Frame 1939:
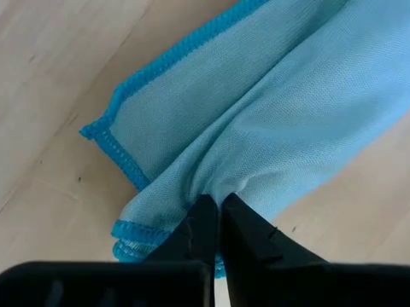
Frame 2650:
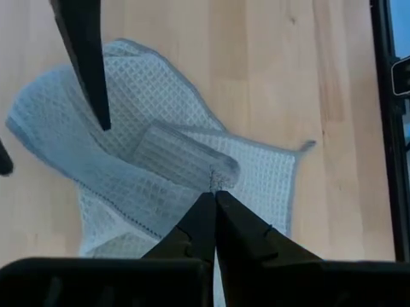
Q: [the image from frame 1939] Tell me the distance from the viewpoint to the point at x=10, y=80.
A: 87 mm
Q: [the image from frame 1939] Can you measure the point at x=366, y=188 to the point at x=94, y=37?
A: 154 mm
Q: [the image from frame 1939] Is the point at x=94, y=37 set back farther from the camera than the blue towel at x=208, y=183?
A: no
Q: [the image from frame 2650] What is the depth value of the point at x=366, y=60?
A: 378 mm
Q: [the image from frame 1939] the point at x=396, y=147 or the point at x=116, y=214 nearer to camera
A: the point at x=116, y=214
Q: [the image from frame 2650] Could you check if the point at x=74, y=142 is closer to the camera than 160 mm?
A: no
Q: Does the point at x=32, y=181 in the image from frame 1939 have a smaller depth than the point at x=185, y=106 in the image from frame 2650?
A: yes
